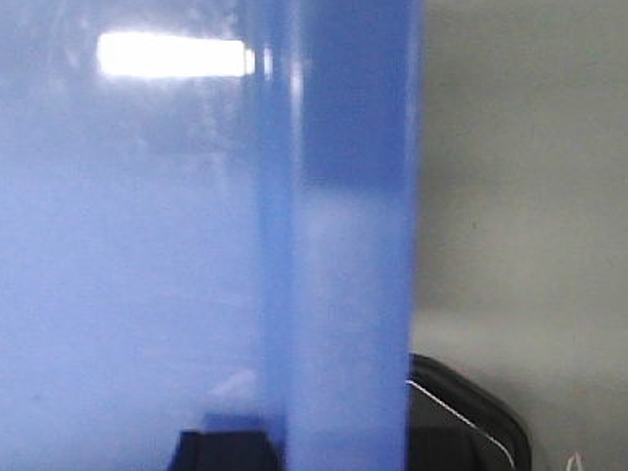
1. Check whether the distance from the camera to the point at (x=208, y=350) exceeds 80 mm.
yes
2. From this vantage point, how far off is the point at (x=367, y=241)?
I'd estimate 8.8 cm.
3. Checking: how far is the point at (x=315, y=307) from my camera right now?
I'd estimate 9.1 cm.
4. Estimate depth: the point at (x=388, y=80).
Estimated at 8.6 cm.
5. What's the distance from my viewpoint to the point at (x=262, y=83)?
Estimated at 12.4 cm.
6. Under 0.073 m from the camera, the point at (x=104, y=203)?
no
